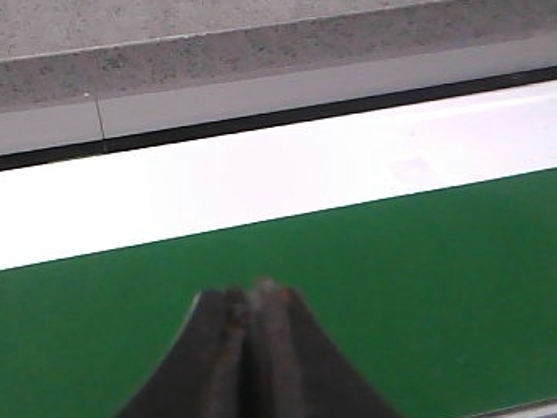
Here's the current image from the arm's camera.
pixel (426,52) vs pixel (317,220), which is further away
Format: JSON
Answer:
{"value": "pixel (426,52)"}
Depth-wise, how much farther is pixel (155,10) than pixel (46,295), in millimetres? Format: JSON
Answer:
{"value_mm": 218}
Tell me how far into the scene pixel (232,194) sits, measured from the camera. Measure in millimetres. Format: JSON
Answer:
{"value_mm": 582}
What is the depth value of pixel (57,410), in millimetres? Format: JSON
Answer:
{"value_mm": 357}
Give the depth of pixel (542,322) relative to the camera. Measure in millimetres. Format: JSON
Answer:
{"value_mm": 391}
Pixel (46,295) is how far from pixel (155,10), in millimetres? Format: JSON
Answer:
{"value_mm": 304}
